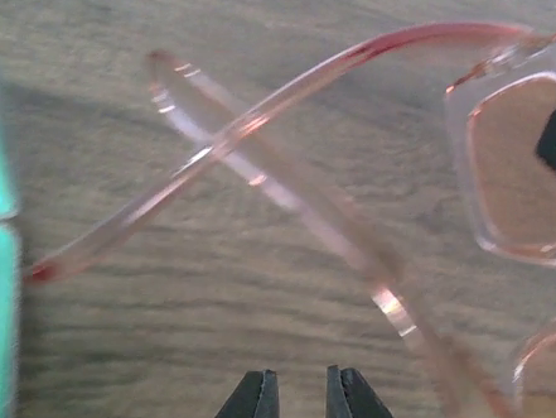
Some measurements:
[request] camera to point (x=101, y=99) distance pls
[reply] The depth is 21.1 cm.
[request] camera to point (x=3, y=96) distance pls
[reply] The depth is 19.6 cm.
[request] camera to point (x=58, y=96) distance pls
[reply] The depth is 20.5 cm.
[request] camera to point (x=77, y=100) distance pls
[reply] The depth is 20.7 cm.
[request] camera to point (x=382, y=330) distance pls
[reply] The depth is 19.8 cm.
